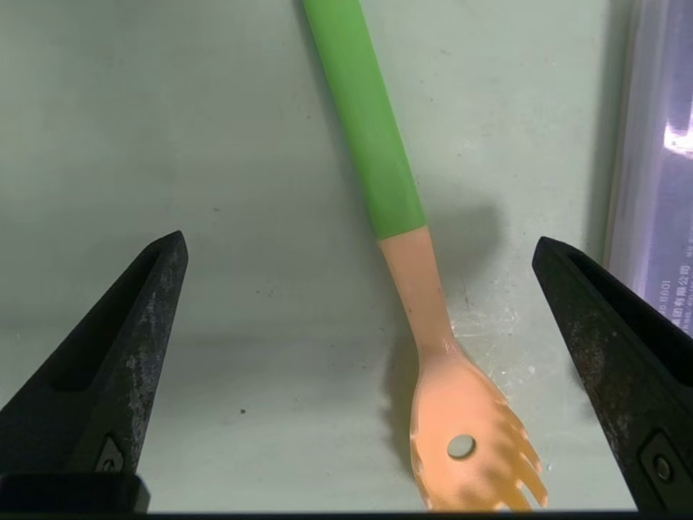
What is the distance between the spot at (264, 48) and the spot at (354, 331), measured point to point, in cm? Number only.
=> 8.8
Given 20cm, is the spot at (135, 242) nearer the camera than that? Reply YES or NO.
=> YES
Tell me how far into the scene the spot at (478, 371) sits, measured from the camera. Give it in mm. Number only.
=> 140
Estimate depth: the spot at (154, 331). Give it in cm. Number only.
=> 9.6
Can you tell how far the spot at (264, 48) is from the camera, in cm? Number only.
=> 13.2
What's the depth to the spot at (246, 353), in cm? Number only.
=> 14.5
